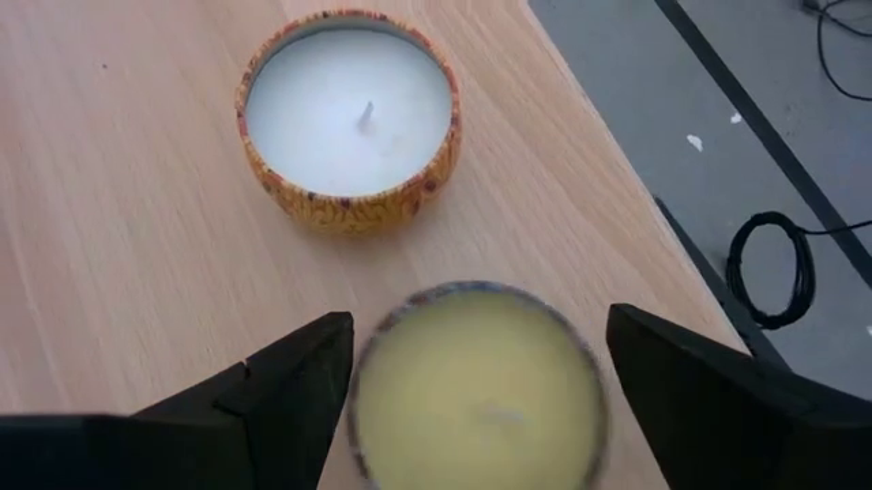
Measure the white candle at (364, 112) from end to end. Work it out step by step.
Actual size ~ 5.4 cm
Edge pixels: (247, 112), (450, 112)
Size in the image = 450 - 247 = 203 px
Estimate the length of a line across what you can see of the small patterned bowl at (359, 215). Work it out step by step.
Actual size ~ 5.7 cm
Edge pixels: (240, 135), (459, 108)
Size in the image = sqrt((459 - 240)**2 + (135 - 108)**2) = 221 px
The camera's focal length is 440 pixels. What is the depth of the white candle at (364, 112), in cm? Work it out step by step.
Depth = focal length * actual size / size in the image = 440 * 5.4 / 203 = 11.7 cm
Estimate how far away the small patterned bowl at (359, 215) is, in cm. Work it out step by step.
Depth = focal length * actual size / size in the image = 440 * 5.7 / 221 = 11.3 cm
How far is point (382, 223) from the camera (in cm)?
12.1
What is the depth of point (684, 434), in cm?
7.7
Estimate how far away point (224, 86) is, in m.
0.155
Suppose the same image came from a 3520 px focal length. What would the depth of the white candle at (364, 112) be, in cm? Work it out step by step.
Depth = focal length * actual size / size in the image = 3520 * 5.4 / 203 = 93.6 cm
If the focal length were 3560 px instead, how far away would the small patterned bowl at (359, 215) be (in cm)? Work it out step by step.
Depth = focal length * actual size / size in the image = 3560 * 5.7 / 221 = 91.8 cm
